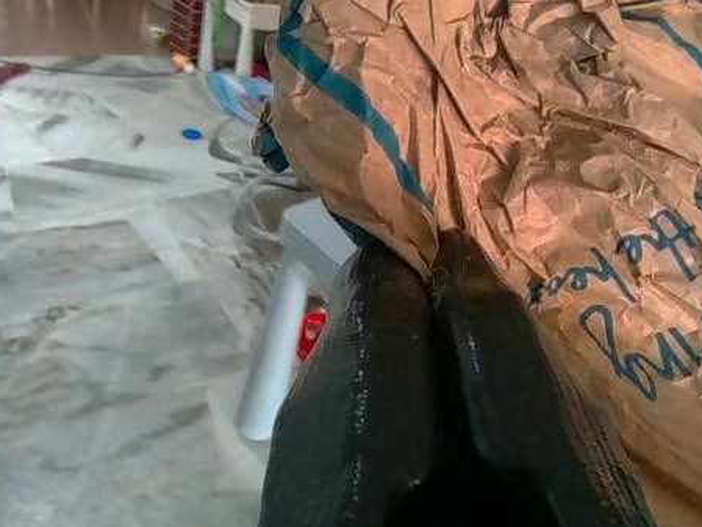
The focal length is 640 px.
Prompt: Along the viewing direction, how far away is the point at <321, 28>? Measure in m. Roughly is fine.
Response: 0.10

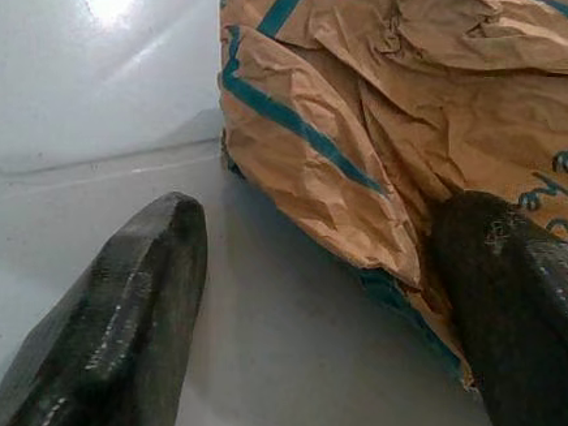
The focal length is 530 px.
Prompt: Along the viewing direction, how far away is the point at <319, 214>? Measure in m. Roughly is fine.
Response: 0.09

